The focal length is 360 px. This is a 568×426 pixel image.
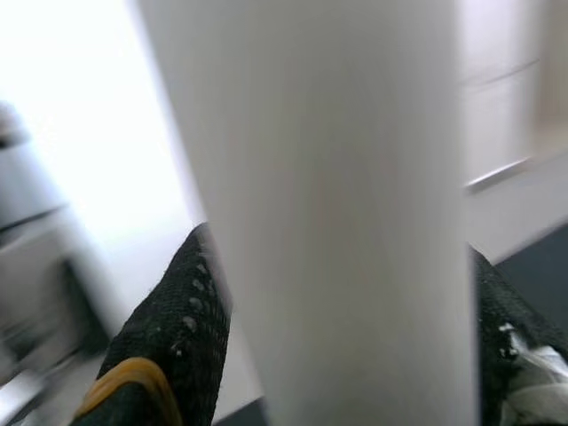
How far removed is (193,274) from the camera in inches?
2.69

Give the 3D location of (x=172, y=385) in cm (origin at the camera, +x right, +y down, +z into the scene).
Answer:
(-1.8, 2.8, 5.8)

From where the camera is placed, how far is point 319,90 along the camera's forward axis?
5.4 centimetres

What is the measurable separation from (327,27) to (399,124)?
0.02m

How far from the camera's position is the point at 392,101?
54 millimetres

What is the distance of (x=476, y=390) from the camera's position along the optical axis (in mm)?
63

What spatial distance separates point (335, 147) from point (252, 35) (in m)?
0.02

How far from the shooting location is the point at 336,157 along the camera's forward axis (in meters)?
0.06

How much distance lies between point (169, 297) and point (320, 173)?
1.37 inches

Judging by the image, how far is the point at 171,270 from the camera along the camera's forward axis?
0.247ft

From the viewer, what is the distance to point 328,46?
0.05 m

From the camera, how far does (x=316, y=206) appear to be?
6.2cm

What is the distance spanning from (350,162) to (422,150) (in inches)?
0.45

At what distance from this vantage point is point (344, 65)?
0.178ft

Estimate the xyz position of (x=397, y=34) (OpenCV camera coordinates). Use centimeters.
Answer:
(1.5, -2.5, 4.9)

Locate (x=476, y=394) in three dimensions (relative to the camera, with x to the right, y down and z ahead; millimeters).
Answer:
(34, 32, 63)

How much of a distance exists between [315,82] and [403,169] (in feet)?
0.07
